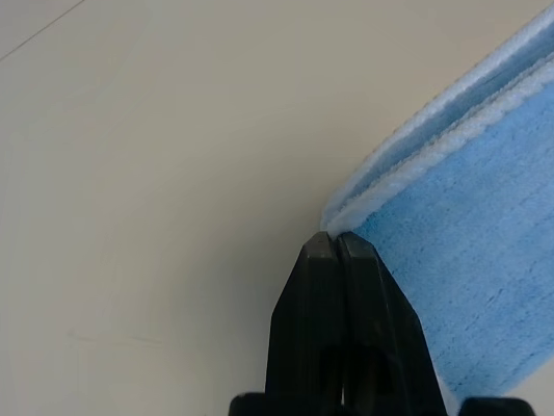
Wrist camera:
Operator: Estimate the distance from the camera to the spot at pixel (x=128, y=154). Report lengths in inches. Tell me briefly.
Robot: I'd say 9.2 in.
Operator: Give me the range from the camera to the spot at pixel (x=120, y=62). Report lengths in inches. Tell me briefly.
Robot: Maybe 9.9 in.
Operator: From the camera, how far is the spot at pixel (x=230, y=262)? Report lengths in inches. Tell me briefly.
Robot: 8.3 in, roughly.
